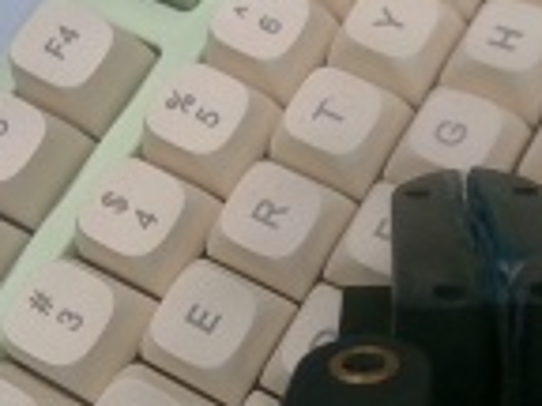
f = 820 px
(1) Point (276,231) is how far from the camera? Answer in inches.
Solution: Roughly 4.9 inches.
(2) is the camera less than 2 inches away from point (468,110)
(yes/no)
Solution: No.
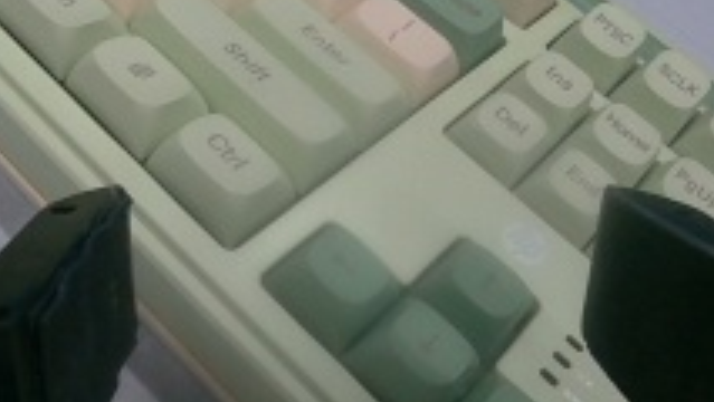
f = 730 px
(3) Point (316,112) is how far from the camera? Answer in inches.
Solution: Roughly 5.6 inches.
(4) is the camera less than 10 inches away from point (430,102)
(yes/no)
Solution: Yes.
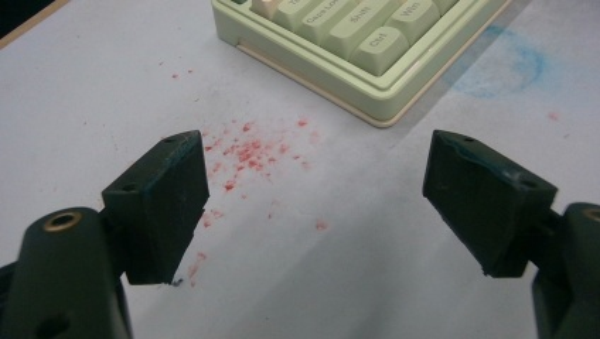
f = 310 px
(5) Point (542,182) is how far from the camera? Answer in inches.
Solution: Roughly 2.8 inches.
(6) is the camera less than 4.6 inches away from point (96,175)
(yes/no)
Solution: No.
